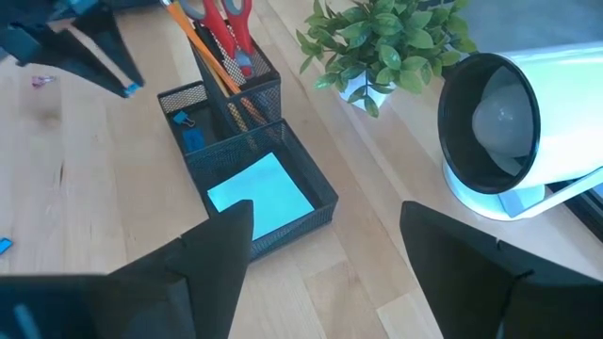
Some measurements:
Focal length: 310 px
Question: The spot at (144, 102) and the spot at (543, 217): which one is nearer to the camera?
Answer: the spot at (543, 217)

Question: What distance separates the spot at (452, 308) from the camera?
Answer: around 7.7 centimeters

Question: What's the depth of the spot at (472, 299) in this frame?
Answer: around 7.0 centimeters

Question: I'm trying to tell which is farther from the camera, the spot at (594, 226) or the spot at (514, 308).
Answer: the spot at (594, 226)

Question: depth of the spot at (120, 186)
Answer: around 31.3 centimeters

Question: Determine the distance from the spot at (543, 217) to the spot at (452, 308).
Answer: around 32.0 centimeters

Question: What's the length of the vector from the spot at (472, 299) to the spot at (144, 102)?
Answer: around 40.0 centimeters

